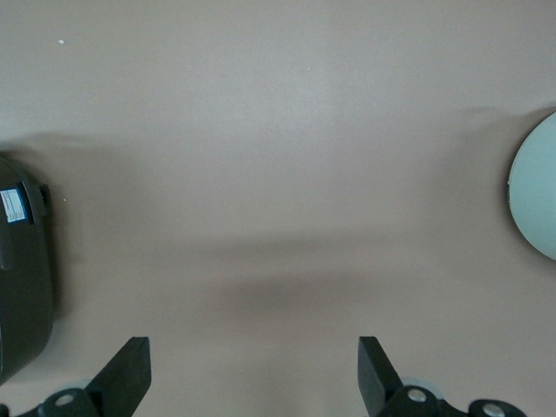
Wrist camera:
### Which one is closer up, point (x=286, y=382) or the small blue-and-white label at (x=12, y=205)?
The small blue-and-white label at (x=12, y=205).

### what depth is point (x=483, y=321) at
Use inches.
22.7 in.

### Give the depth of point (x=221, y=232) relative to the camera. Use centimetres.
57.3 cm.

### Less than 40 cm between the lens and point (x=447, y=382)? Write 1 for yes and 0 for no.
0

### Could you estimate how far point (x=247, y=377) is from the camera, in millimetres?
605 mm.

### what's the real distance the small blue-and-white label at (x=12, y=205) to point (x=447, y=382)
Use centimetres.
72.5 cm.

